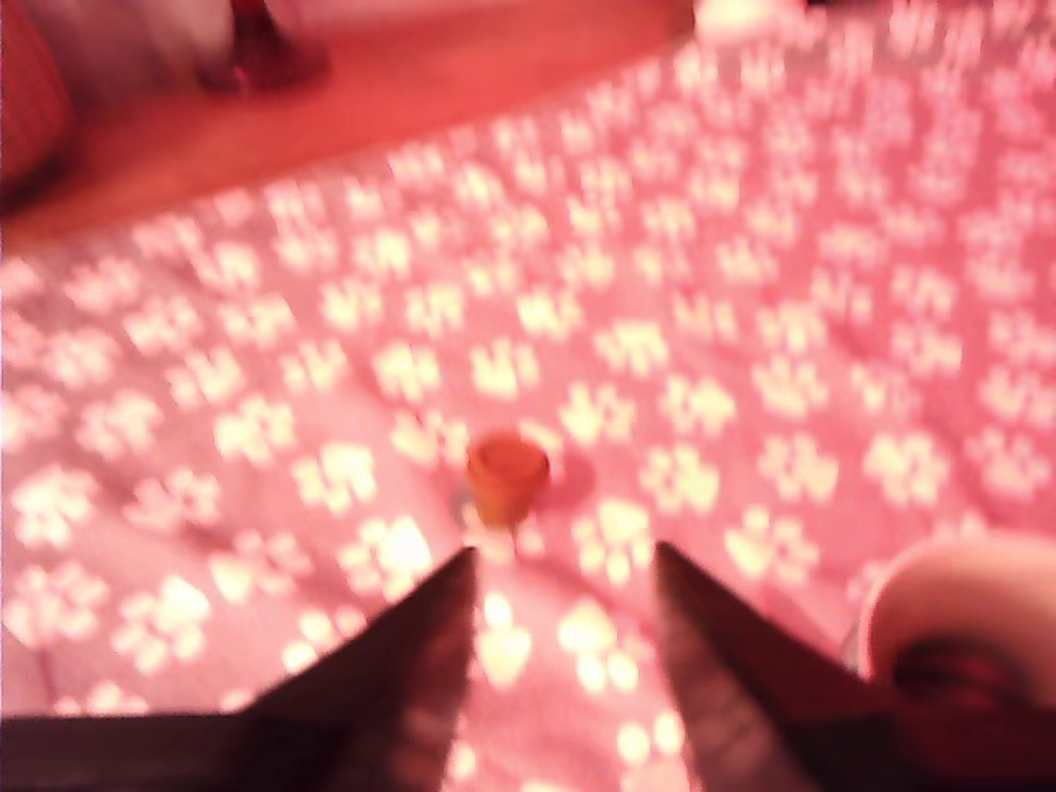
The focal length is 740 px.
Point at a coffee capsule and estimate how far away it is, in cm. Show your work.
Pixel: (505, 474)
Endpoints: (477, 512), (526, 438)
Span in the image = √((526 - 477)² + (512 - 438)²) = 89 px
Physical span ≈ 3.3 cm
Distance = focal length · physical span / span in the image = 740 · 3.3 / 89 = 27.4 cm
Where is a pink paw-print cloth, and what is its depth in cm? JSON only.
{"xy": [794, 330], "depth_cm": 35.4}
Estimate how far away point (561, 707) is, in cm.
23.7
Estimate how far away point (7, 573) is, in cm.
26.8
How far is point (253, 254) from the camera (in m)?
0.392
